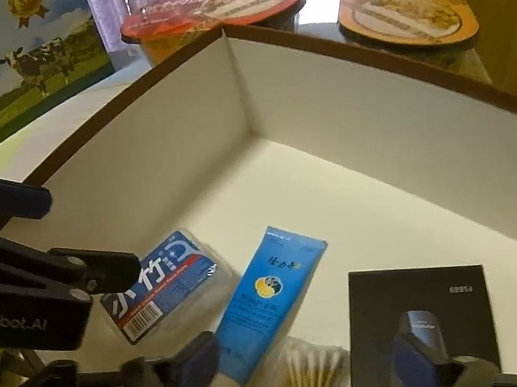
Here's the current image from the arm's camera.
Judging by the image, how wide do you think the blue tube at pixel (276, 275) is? 3.8 cm.
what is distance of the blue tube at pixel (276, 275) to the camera 26.9 cm.
